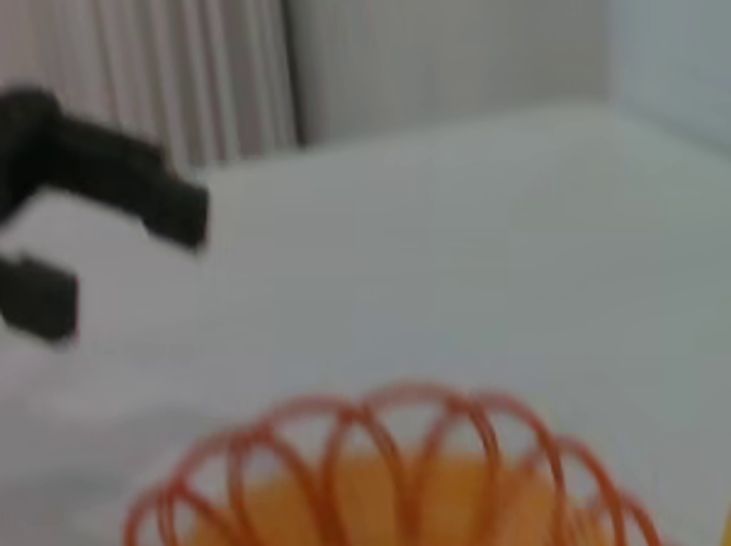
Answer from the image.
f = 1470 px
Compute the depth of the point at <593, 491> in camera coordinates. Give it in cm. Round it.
Around 48 centimeters
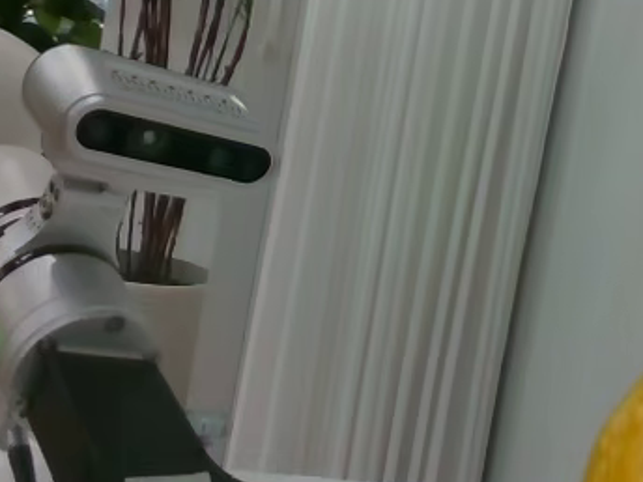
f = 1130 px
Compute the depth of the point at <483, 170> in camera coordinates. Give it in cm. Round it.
Around 170 centimeters
